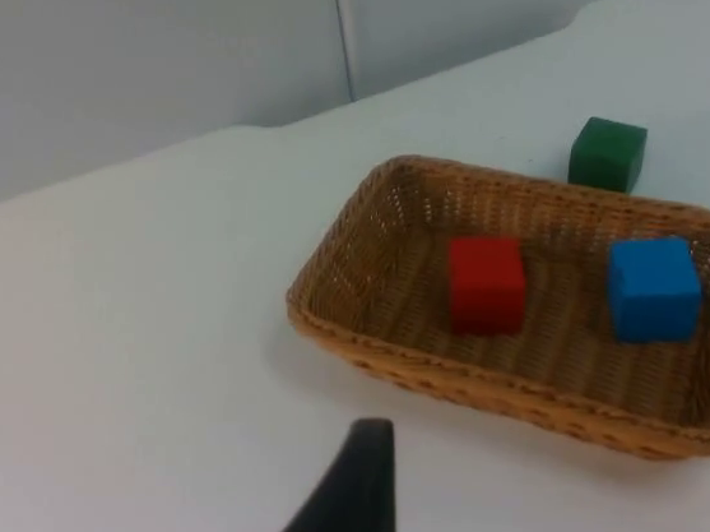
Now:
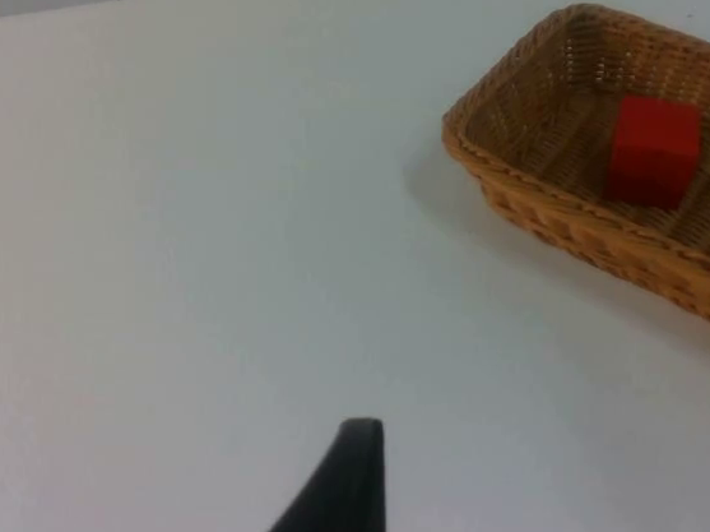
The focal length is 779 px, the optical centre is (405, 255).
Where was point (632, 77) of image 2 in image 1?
[457, 211]
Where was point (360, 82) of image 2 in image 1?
[205, 260]
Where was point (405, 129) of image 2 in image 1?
[258, 300]
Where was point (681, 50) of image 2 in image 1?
[493, 184]
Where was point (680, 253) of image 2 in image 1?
[524, 388]
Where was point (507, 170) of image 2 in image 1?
[355, 338]
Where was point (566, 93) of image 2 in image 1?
[402, 237]
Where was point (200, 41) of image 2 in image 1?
[37, 248]
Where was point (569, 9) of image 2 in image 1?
[388, 163]
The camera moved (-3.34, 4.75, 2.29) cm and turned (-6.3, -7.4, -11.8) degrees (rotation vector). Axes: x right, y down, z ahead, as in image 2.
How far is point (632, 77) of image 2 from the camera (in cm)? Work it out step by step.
Match in image 1: (457, 211)
Lens distortion: small
With the camera's turn undone = (457, 211) rotated by (6.3, 7.4, 11.8) degrees = (577, 146)
Parallax in y = 146 - 77 = 69 px
Pixels from centre = 146 - 255 = -109 px
Depth = (focal length * move down - pixels from centre * move ahead) / parallax = (779 * 4.75 - (-109) * 2.29) / 69 = (3700.25 - (-249.61)) / 69 = 3949.86 / 69 = 57.2 cm
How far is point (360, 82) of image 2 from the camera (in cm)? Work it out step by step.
Match in image 1: (205, 260)
Lens distortion: small
With the camera's turn undone = (205, 260) rotated by (6.3, 7.4, 11.8) degrees = (319, 145)
Parallax in y = 145 - 82 = 63 px
Pixels from centre = 145 - 255 = -110 px
Depth = (focal length * move down - pixels from centre * move ahead) / parallax = (779 * 4.75 - (-110) * 2.29) / 63 = (3700.25 - (-251.9)) / 63 = 3952.15 / 63 = 62.7 cm
